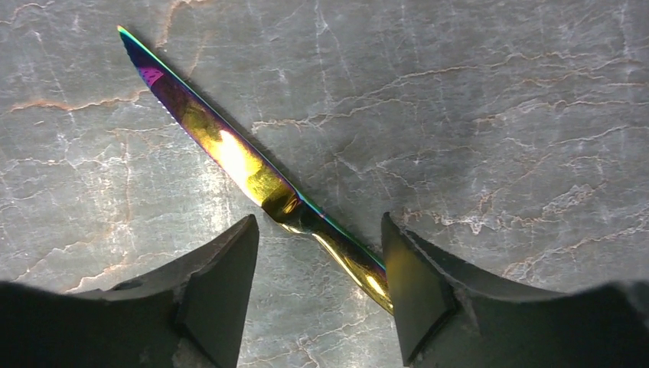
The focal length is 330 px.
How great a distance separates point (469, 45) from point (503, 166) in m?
0.054

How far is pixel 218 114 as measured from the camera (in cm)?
15.3

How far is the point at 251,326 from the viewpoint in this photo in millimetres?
182

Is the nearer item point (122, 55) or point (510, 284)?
point (510, 284)

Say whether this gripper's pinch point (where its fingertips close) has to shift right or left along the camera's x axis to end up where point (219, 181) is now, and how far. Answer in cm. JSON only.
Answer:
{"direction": "left", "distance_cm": 5.0}

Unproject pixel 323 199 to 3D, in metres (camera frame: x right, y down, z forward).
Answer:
(0.000, 0.007, 0.159)

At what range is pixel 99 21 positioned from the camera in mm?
151

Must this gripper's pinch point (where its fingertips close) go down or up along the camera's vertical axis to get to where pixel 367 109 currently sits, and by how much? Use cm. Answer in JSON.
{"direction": "up", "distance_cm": 5.0}

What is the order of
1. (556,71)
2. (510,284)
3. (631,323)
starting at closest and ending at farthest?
(631,323) → (510,284) → (556,71)

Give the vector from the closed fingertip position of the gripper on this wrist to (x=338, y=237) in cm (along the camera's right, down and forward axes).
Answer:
(0.9, 0.9, 1.2)

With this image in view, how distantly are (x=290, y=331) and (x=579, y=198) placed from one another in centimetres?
15.5

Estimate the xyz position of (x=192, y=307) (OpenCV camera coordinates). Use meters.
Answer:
(-0.029, 0.027, 0.073)

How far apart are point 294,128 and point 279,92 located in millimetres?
17

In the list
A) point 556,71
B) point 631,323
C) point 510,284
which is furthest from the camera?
point 556,71

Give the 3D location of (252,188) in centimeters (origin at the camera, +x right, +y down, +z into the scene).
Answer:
(-3.4, 0.1, 16.0)

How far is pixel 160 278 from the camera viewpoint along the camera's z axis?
0.079 metres

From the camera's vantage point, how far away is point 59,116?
0.540ft

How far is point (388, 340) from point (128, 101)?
0.178 m

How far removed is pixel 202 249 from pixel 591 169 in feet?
0.528

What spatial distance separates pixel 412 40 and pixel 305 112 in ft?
0.179

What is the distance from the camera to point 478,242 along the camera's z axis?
0.510 ft

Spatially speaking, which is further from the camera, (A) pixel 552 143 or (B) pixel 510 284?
(A) pixel 552 143

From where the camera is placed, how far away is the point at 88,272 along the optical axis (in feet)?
0.611

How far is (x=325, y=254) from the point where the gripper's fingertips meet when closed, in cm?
2.4

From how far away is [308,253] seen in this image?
0.548 feet

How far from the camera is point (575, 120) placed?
13.8cm

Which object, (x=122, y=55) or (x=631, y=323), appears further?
(x=122, y=55)
